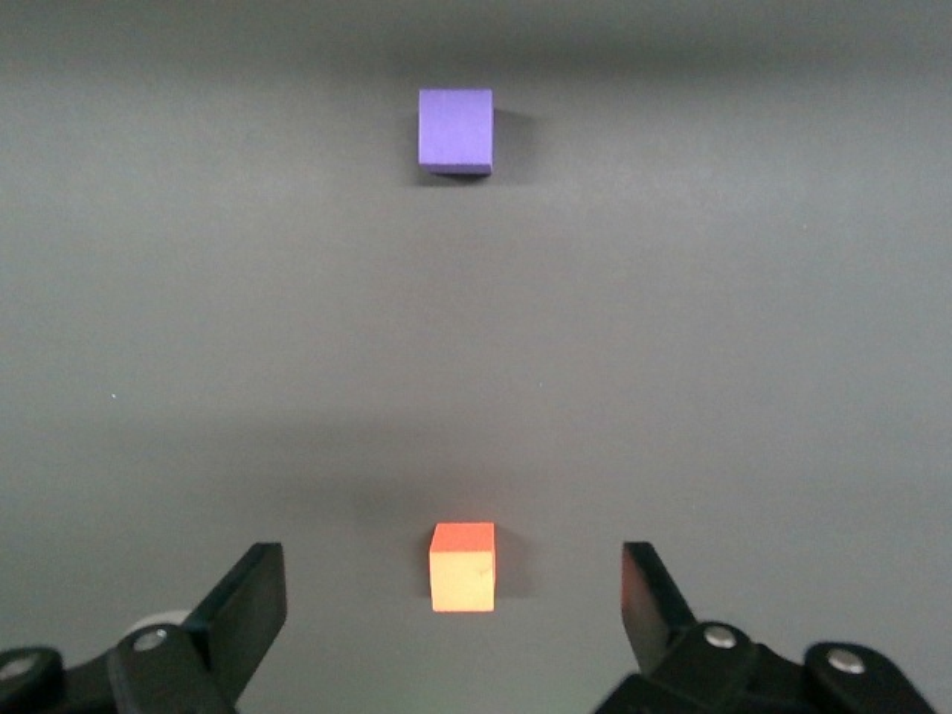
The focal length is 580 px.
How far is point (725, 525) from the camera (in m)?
0.592
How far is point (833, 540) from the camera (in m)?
0.589
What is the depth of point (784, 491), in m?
0.583
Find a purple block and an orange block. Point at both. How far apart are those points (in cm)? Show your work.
Purple block: pixel (454, 115), depth ≈ 48.1 cm
Orange block: pixel (464, 546), depth ≈ 55.9 cm
Difference in the image plane ≈ 38.7 cm
Depth difference = 55.9 - 48.1 = 7.8 cm
Distance = sqrt(difference in the image plane^2 + depth difference^2) = sqrt(38.7^2 + 7.8^2) = 39.5 cm
